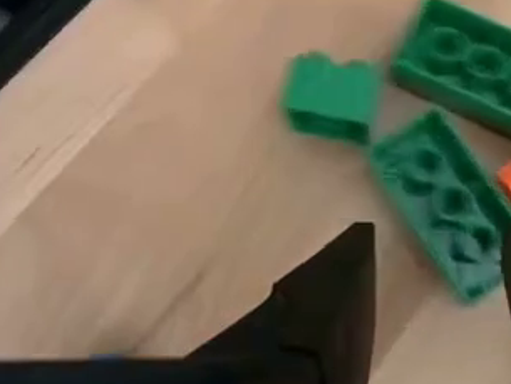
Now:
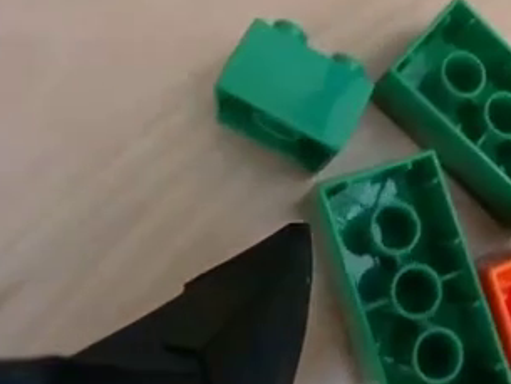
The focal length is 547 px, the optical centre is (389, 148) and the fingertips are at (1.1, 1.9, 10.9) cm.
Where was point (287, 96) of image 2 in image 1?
[330, 100]
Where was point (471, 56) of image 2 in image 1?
[449, 29]
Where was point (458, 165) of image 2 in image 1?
[462, 108]
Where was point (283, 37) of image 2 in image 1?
[317, 62]
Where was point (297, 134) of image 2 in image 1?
[343, 122]
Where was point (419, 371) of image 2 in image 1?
[469, 254]
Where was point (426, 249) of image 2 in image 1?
[453, 171]
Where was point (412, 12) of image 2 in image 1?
[402, 10]
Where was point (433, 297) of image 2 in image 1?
[467, 202]
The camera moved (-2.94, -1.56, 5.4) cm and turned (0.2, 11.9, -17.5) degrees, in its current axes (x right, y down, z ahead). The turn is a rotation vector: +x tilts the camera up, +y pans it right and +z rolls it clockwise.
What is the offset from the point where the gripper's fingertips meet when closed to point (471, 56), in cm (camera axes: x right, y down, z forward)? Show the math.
Same point in image 1: (449, 29)
Lens distortion: small
Corrected for the turn = (449, 29) rotated by (-0.2, -11.9, 17.5) degrees = (369, 38)
Shift in x = 369 - 471 = -102 px
Pixels from centre = 369 - 389 = -20 px
Depth = (focal length * move right - pixels from centre * move ahead) / shift = (547 * (-2.94) - (-20) * 5.4) / (-102) = (-1608.18 - (-108)) / (-102) = -1500.18 / (-102) = 14.7 cm
Right of the camera = (x - centre x) * depth / focal length = (471 - 389) * 14.7 / 547 = 2.2 cm
Down from the camera = (y - centre y) * depth / focal length = (56 - 148) * 14.7 / 547 = -2.5 cm
From the fingertips = (right, down, depth) - fingertips = (2.2, -2.5, 14.7) - (1.1, 1.9, 10.9) = (1.1, -4.4, 3.8) cm
Between the fingers? no
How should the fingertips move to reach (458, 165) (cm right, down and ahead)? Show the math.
Same point in image 1: (462, 108)
Lens distortion: small
Corrected for the turn = (462, 108) rotated by (-0.2, -11.9, 17.5) degrees = (358, 117)
Shift in x = 358 - 458 = -100 px
Pixels from centre = 358 - 389 = -31 px
Depth = (focal length * move right - pixels from centre * move ahead) / shift = (547 * (-2.94) - (-31) * 5.4) / (-100) = (-1608.18 - (-167.4)) / (-100) = -1440.78 / (-100) = 14.4 cm
Right of the camera = (x - centre x) * depth / focal length = (458 - 389) * 14.4 / 547 = 1.8 cm
Down from the camera = (y - centre y) * depth / focal length = (165 - 148) * 14.4 / 547 = 0.4 cm
From the fingertips = (right, down, depth) - fingertips = (1.8, 0.4, 14.4) - (1.1, 1.9, 10.9) = (0.7, -1.5, 3.5) cm
Between the fingers? no
